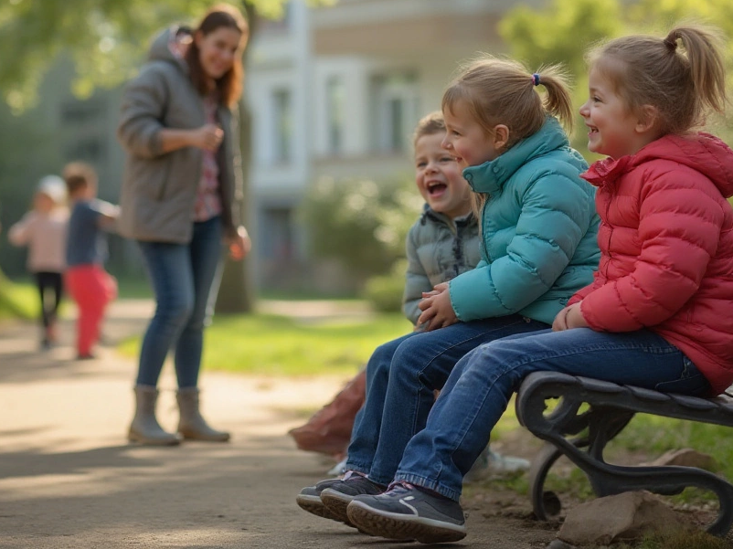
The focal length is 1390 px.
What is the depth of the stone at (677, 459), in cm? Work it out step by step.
Edges: (646, 462), (716, 469)
Actual size ≈ 27.3 cm
Size in pixels = √((716 - 646)² + (469 - 462)²) = 70 px
Depth = focal length × actual size / size in pixels = 1390 × 27.3 / 70 = 542.1 cm
